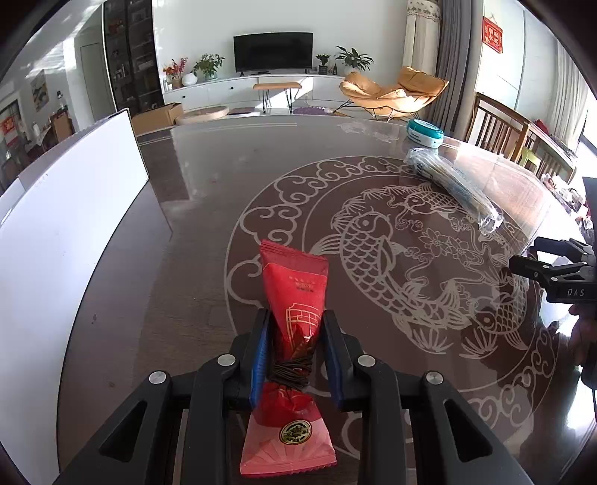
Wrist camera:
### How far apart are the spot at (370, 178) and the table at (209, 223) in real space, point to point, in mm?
181

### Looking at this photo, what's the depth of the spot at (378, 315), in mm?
133

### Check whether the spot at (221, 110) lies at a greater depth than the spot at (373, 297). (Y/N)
Y

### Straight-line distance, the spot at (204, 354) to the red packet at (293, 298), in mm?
78

